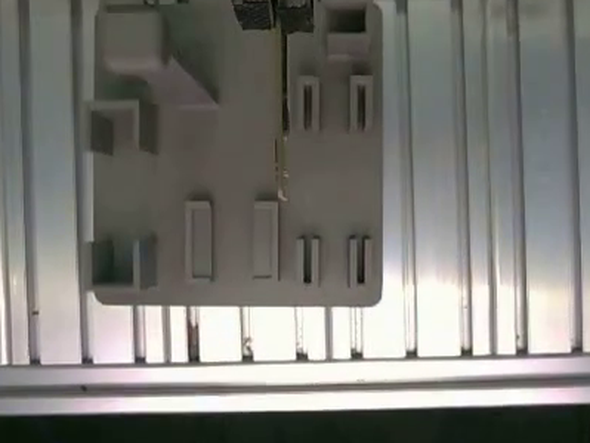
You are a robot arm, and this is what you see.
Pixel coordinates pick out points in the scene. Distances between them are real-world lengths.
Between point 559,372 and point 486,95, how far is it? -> 8.2 inches or so.
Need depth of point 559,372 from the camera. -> That's 16.3 inches.
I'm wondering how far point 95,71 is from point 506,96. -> Just about 11.7 inches.
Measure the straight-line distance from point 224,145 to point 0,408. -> They're about 10.1 inches apart.
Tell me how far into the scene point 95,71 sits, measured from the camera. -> About 17.0 inches.
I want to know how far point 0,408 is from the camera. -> Estimated at 17.3 inches.
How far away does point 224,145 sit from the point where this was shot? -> It's 16.6 inches away.
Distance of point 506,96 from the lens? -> It's about 16.4 inches away.
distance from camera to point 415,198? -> Roughly 16.6 inches.
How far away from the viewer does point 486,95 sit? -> I'd say 16.5 inches.
